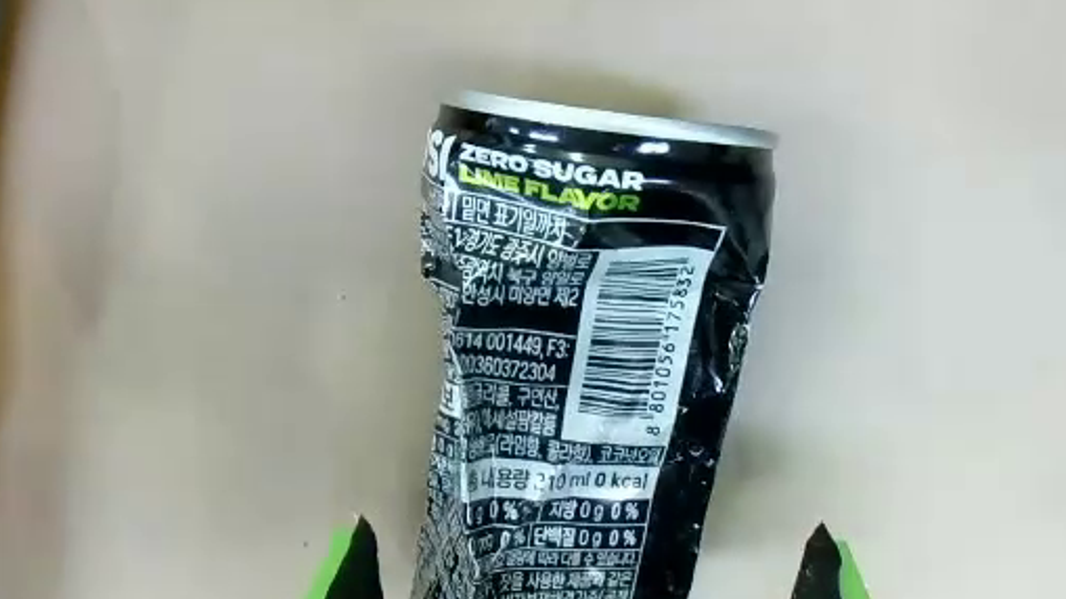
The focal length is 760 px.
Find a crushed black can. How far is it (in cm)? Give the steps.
Location: (572, 422)
Edges: (436, 424), (718, 443)
Size in the image = √((718 − 436)² + (443 − 424)²) = 283 px
True size ≈ 4.2 cm
Distance = focal length × true size ÷ size in the image = 760 × 4.2 ÷ 283 = 11.3 cm
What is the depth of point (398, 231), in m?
0.140
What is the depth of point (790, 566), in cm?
17.1
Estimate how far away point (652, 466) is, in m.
0.109
